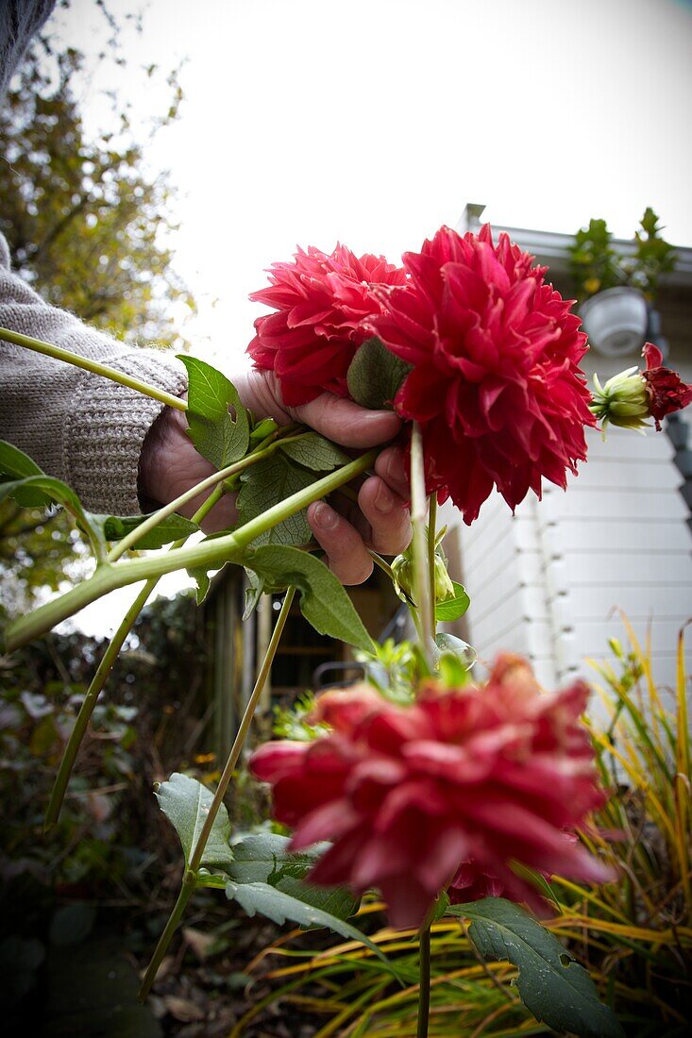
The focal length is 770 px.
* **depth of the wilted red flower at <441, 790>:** 9.2 in
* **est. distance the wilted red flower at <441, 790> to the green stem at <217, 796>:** 9.7 in
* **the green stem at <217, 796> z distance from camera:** 17.5 in
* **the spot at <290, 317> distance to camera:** 18.5 in
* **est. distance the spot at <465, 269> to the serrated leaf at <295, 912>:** 14.5 in
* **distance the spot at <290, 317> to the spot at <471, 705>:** 11.8 in
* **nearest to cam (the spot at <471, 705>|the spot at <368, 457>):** the spot at <471, 705>
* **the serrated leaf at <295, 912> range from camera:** 17.3 in
